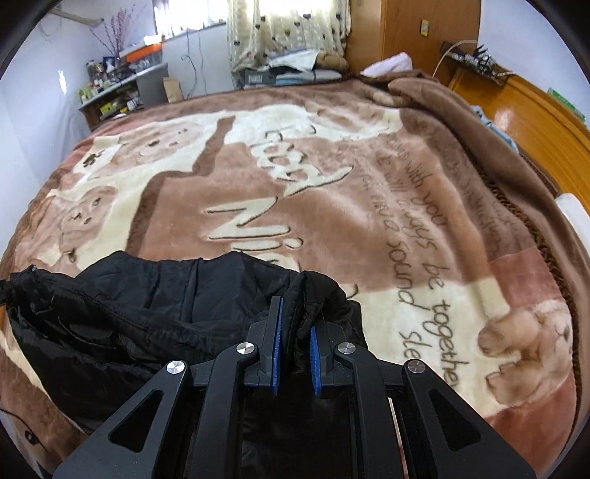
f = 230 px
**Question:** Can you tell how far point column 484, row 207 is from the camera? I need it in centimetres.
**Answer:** 31.0

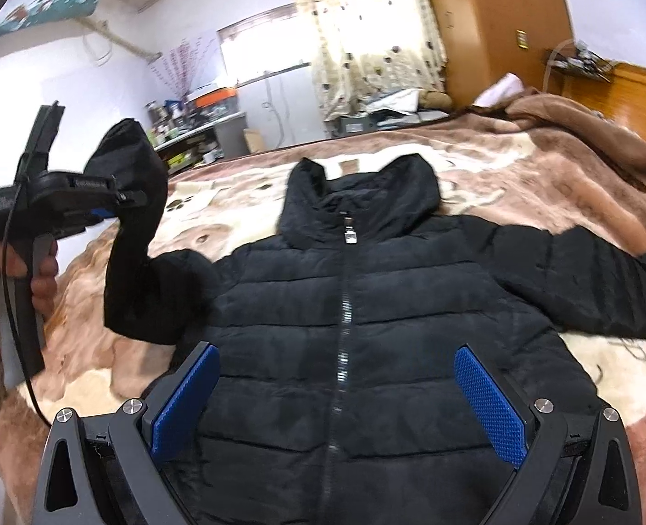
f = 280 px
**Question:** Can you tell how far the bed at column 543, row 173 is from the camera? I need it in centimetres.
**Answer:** 47.9

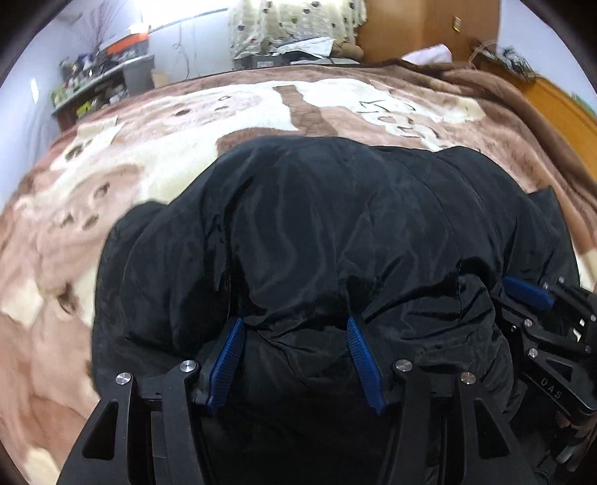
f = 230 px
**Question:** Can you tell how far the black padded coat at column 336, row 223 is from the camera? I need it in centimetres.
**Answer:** 11.2

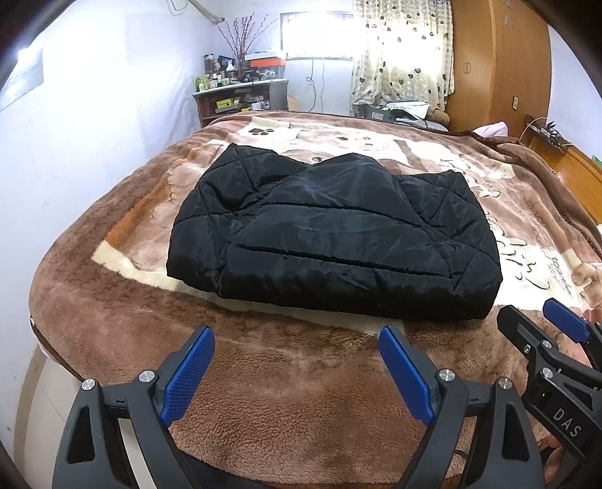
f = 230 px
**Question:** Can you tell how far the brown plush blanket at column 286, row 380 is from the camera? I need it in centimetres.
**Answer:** 24.2

